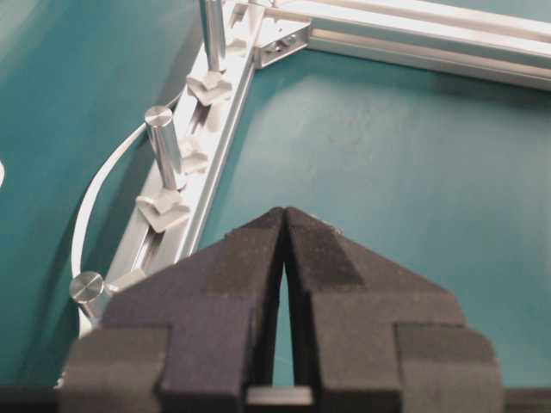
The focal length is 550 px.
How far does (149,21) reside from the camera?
1.250 ft

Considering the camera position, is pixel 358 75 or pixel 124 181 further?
pixel 358 75

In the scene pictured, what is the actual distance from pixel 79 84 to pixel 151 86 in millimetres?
46

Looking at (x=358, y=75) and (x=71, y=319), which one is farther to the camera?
(x=358, y=75)

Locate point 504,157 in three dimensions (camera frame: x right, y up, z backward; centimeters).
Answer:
(14.1, 2.7, -32.3)

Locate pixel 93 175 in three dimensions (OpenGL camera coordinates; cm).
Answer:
(-9.9, 1.6, -31.4)

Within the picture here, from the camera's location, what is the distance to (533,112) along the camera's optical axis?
1.119 ft

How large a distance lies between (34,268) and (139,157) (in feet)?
0.279

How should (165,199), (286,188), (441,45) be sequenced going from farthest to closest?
(441,45) > (286,188) > (165,199)

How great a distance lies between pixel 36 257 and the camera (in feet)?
0.941

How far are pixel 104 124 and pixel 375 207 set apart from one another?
170 mm

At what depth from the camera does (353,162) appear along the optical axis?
320 millimetres

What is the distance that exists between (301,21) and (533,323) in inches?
8.62

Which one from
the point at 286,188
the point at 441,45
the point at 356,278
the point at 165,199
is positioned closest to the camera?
the point at 356,278

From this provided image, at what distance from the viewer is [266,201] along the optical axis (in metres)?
0.306

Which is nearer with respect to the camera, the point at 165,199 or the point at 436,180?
the point at 165,199

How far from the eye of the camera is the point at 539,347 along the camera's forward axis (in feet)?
0.865

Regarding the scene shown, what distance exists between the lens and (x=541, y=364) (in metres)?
0.259

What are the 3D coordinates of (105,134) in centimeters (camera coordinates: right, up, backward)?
(-9.6, 4.1, -32.9)

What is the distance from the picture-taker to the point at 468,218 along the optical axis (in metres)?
0.301

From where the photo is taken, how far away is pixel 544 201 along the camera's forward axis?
0.307m

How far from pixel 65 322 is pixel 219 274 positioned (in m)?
0.196

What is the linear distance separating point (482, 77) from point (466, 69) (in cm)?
1.3
